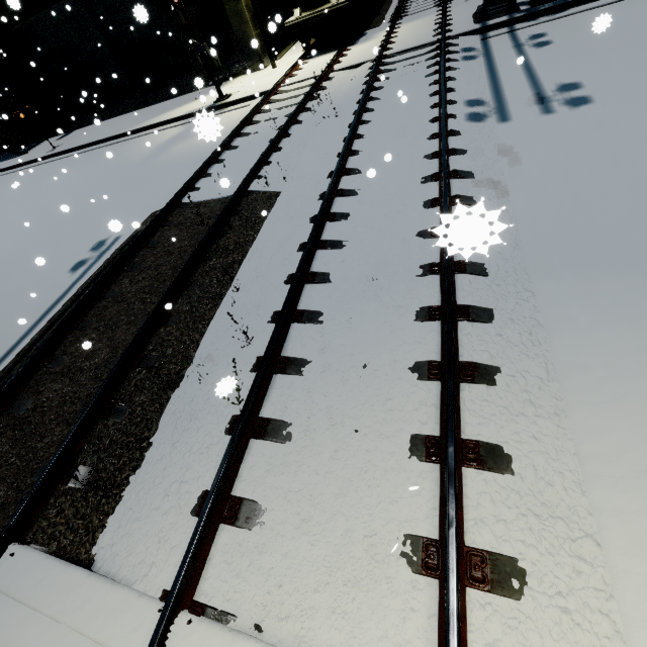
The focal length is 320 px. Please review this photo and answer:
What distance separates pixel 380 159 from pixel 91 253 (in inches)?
301

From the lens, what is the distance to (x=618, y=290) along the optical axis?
3.61 meters

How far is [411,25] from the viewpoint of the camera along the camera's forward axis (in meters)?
13.3

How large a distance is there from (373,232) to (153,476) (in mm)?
4539

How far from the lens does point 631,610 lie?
7.05ft

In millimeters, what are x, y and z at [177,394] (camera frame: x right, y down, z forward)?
(-1969, 960, 4359)

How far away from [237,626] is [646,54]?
11.8m

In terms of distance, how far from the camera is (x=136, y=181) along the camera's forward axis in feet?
37.2

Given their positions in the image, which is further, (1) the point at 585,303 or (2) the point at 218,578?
(1) the point at 585,303

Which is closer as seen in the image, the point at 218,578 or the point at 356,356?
the point at 218,578

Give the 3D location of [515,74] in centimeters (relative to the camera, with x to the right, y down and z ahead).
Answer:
(477, -621, 806)

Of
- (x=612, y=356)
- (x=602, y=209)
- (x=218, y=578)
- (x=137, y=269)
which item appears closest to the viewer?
(x=218, y=578)

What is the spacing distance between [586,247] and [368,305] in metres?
2.85

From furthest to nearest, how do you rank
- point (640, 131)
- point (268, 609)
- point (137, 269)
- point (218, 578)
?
point (137, 269), point (640, 131), point (218, 578), point (268, 609)

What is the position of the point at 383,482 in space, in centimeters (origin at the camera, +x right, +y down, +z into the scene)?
(53, 140, 285)

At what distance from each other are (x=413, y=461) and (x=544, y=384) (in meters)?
1.49

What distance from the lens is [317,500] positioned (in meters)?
2.93

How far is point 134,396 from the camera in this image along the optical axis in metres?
4.47

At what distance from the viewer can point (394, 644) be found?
86.8 inches

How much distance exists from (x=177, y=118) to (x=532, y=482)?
1863 cm

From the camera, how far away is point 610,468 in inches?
104

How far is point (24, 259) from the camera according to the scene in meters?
9.59

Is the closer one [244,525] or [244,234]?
[244,525]
